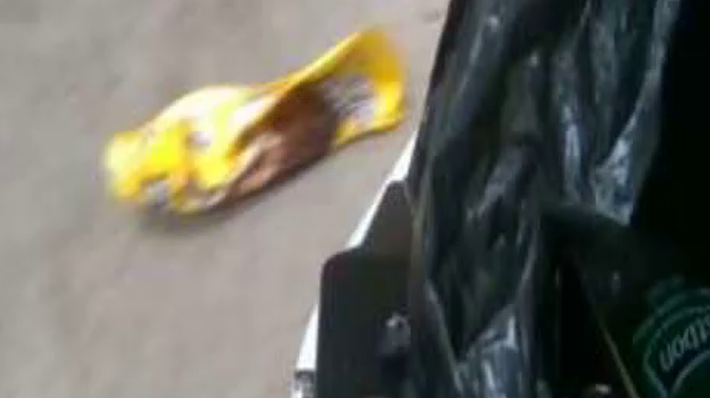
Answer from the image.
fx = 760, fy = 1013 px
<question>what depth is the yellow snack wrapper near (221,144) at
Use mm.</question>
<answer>It's roughly 456 millimeters from the lens.</answer>
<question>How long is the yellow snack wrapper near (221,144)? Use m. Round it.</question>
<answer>I'd put the yellow snack wrapper near (221,144) at 0.19 meters.</answer>
